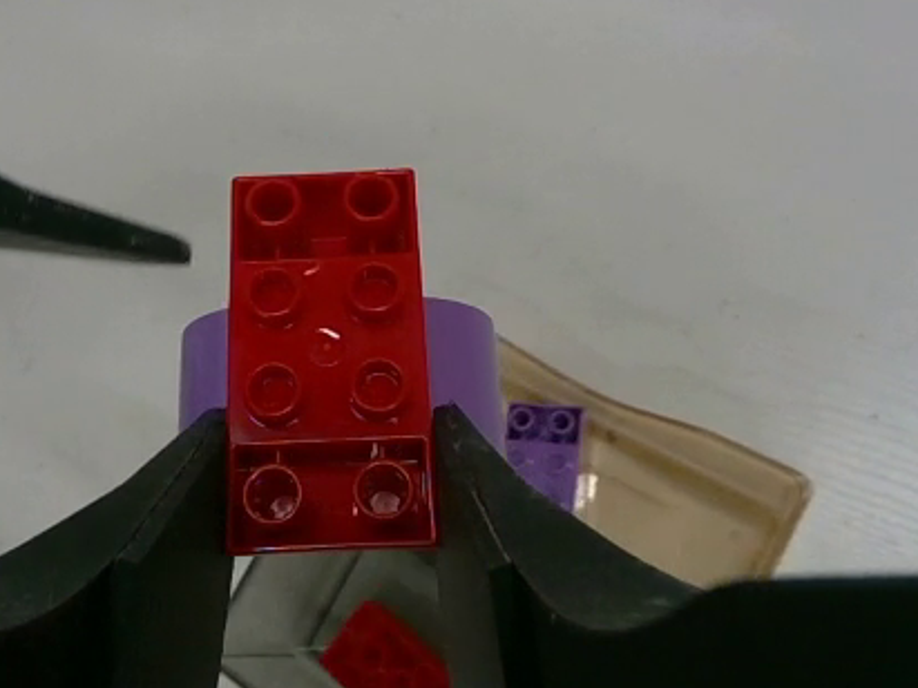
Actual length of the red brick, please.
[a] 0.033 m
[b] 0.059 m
[b] 0.059 m
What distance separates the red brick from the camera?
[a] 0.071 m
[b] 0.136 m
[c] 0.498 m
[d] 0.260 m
[b] 0.136 m
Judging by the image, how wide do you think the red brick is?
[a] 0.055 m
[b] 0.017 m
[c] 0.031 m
[c] 0.031 m
